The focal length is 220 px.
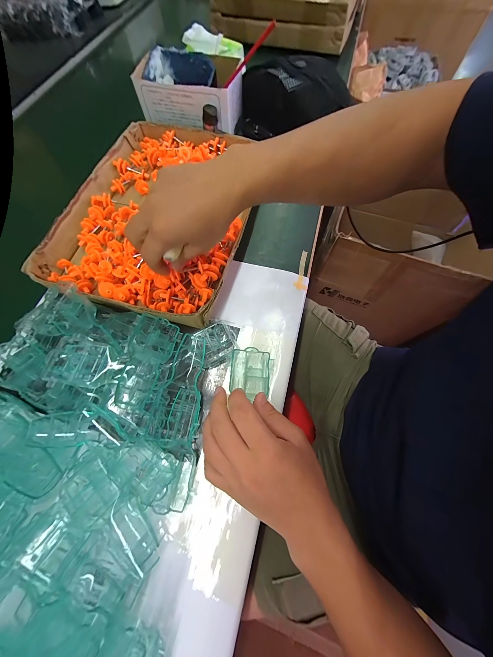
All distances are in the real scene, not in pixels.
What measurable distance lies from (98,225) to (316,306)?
449 millimetres

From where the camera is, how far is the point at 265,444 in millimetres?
187

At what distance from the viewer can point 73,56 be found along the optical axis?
0.719 m

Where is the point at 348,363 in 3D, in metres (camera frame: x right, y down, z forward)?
(0.195, 0.066, 0.416)

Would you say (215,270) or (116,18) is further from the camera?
(116,18)

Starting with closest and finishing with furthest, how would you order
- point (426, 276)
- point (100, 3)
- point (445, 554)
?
1. point (445, 554)
2. point (426, 276)
3. point (100, 3)

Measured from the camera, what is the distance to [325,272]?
2.409 ft

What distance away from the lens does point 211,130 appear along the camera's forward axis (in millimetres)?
415

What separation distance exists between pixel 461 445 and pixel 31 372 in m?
0.514

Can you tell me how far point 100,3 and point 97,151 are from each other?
411 millimetres

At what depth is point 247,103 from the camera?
18.04 inches

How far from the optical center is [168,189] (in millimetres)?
212

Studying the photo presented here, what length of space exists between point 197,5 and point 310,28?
849mm

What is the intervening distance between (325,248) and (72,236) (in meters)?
0.608

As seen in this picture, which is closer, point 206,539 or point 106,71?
point 206,539

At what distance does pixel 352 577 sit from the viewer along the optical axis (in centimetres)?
17.0

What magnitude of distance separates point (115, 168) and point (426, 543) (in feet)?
2.269

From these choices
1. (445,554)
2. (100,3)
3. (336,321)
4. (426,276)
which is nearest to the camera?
(445,554)

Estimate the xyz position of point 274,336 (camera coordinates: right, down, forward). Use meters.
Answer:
(0.041, 0.012, 0.316)

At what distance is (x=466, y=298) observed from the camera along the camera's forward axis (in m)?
0.591

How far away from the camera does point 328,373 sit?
438mm

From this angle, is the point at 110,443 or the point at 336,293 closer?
the point at 110,443

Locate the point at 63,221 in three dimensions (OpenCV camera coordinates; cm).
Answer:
(-28.8, -16.8, 34.4)
